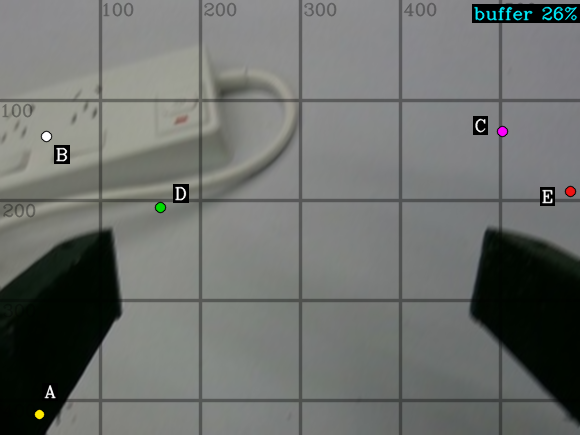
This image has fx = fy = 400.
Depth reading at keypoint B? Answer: About 210 millimetres from the camera.
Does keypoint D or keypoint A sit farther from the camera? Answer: Keypoint D is the more distant one.
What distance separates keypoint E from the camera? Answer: Somewhere near 178 millimetres.
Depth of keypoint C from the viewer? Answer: It's 203 millimetres away.
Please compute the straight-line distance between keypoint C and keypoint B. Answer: My estimate is 242 millimetres.
